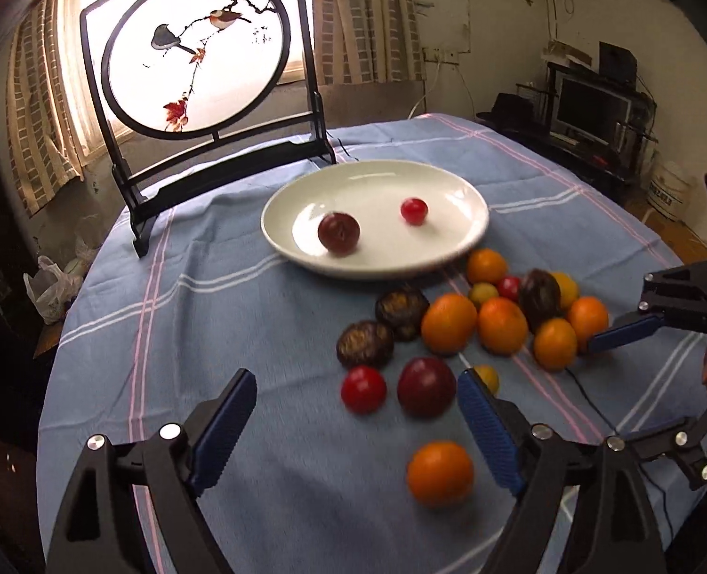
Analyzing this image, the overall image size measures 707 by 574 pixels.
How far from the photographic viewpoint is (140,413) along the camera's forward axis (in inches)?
7.02

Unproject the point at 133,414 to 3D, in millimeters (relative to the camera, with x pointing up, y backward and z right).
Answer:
(-107, -177, -189)

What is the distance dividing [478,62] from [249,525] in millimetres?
1680

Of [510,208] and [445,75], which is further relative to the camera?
[445,75]

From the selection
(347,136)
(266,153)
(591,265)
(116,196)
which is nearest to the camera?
(591,265)

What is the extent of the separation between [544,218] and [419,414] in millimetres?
333

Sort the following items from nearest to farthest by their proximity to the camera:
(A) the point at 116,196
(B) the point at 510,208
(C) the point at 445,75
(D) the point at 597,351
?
(D) the point at 597,351 < (B) the point at 510,208 < (A) the point at 116,196 < (C) the point at 445,75

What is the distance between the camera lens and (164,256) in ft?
1.107

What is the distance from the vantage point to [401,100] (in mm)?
1059

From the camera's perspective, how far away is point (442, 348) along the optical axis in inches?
7.58

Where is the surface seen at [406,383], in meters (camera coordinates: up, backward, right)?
(-0.057, -0.165, 0.032)

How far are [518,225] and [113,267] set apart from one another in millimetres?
581

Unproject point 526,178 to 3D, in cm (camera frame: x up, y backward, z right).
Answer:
(19.3, -41.8, 30.2)

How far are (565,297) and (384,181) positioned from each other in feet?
0.947

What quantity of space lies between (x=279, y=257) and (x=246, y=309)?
0.248 feet

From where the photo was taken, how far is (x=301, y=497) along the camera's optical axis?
5.45 inches

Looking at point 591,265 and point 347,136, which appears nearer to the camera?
point 591,265

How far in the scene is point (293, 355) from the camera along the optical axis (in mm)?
217

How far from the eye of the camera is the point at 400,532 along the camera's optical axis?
118 millimetres

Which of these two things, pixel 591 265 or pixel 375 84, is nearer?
pixel 591 265

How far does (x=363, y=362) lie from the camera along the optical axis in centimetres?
19.1

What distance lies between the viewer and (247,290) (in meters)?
0.275

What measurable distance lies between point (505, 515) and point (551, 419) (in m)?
0.075
